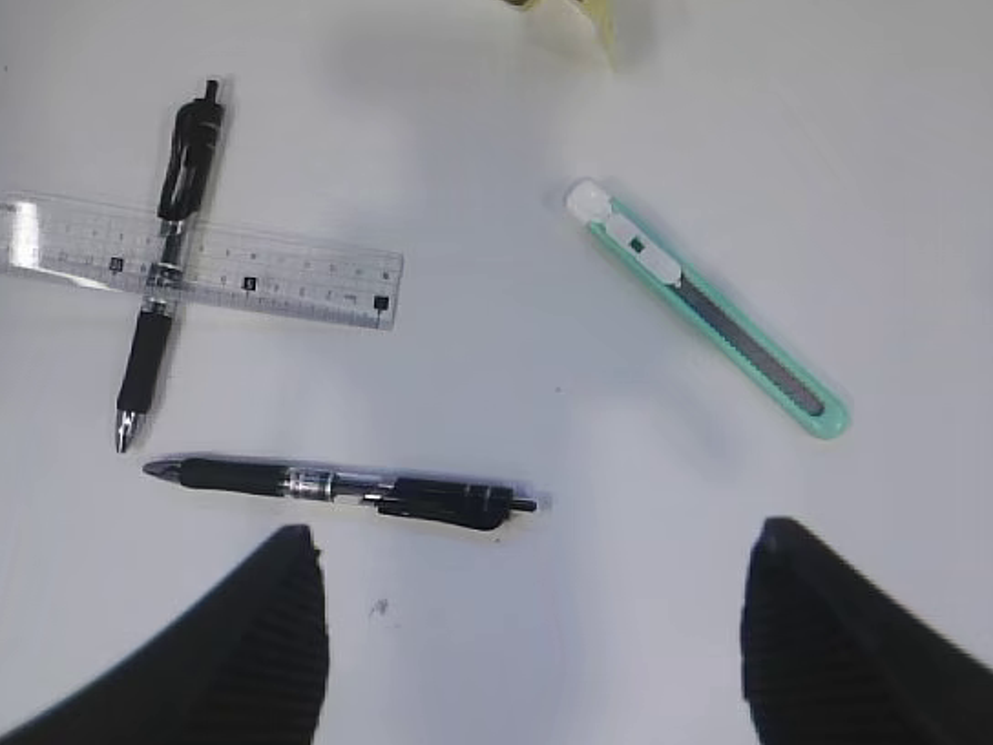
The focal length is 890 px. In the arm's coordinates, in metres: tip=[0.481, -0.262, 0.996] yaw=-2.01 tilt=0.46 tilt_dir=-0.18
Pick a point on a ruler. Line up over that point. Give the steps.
Ruler: pixel (44, 238)
Going straight down, the gripper lands at: (590, 435)
Error right in the image ≈ -0.215 m
Error up in the image ≈ 0.079 m
Image right, in the arm's axes = (cos(yaw), sin(yaw)) = (cos(-2.01), sin(-2.01)) = (-0.425, -0.905)
Image up, in the arm's axes = (-sin(yaw), cos(yaw)) = (0.905, -0.425)
Move = error right × image right + error up × image up = -0.215 × (-0.425, -0.905) + 0.079 × (0.905, -0.425) = (0.163, 0.161) m
New position = tip + move = (0.481, -0.262) + (0.163, 0.161) = (0.644, -0.101) m
Distance to move = √(0.163² + 0.161²) = 0.229 m
Lined up already (within 0.02 m)? 0.229 ≥ 0.02, so no
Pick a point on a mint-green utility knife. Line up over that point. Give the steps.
Mint-green utility knife: pixel (612, 221)
Going straight down, the gripper lands at: (590, 435)
Error right in the image ≈ 0.009 m
Error up in the image ≈ 0.078 m
Image right, in the arm's axes = (cos(yaw), sin(yaw)) = (cos(-2.01), sin(-2.01)) = (-0.425, -0.905)
Image up, in the arm's axes = (-sin(yaw), cos(yaw)) = (0.905, -0.425)
Move = error right × image right + error up × image up = 0.009 × (-0.425, -0.905) + 0.078 × (0.905, -0.425) = (0.067, -0.041) m
New position = tip + move = (0.481, -0.262) + (0.067, -0.041) = (0.548, -0.303) m
Distance to move = √(0.067² + (-0.041)²) = 0.079 m
Lined up already (within 0.02 m)? 0.079 ≥ 0.02, so no
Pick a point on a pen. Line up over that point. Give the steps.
Pen: pixel (198, 121)
Going straight down, the gripper lands at: (590, 435)
Error right in the image ≈ -0.150 m
Error up in the image ≈ 0.121 m
Image right, in the arm's axes = (cos(yaw), sin(yaw)) = (cos(-2.01), sin(-2.01)) = (-0.425, -0.905)
Image up, in the arm's axes = (-sin(yaw), cos(yaw)) = (0.905, -0.425)
Move = error right × image right + error up × image up = -0.150 × (-0.425, -0.905) + 0.121 × (0.905, -0.425) = (0.173, 0.084) m
New position = tip + move = (0.481, -0.262) + (0.173, 0.084) = (0.654, -0.178) m
Distance to move = √(0.173² + 0.084²) = 0.192 m
Lined up already (within 0.02 m)? 0.192 ≥ 0.02, so no
